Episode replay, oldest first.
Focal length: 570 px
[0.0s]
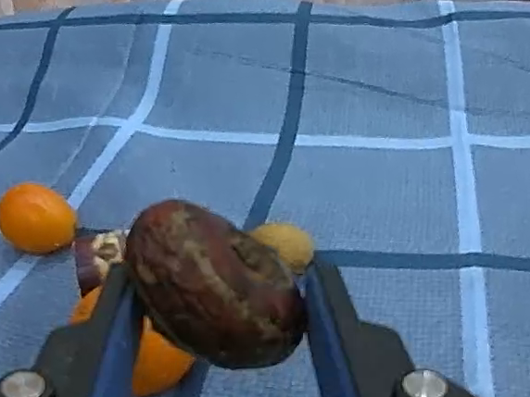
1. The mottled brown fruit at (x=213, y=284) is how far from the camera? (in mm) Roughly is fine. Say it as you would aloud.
one hundred two millimetres
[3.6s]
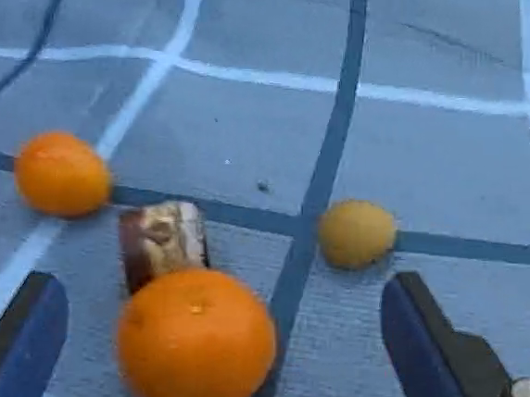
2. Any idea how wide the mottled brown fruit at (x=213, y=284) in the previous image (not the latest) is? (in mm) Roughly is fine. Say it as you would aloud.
twenty-six millimetres
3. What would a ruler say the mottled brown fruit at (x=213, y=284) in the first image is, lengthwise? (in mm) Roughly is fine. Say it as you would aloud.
forty millimetres
